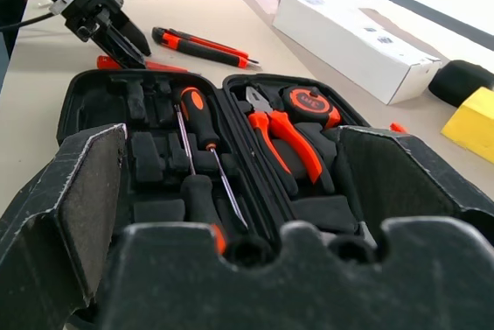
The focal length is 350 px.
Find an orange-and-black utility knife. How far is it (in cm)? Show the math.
Position in the image: (184, 43)
Opposite edges: (152, 33), (257, 65)
Apparent size = sqrt((257 - 152)^2 + (65 - 33)^2) = 110 px
Actual size ≈ 15.0 cm
Distance = focal length * actual size / apparent size = 350 * 15.0 / 110 = 47.7 cm
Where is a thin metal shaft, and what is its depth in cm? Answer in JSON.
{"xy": [223, 175], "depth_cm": 27.1}
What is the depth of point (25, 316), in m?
0.057
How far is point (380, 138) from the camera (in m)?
0.080
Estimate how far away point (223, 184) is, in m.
0.265
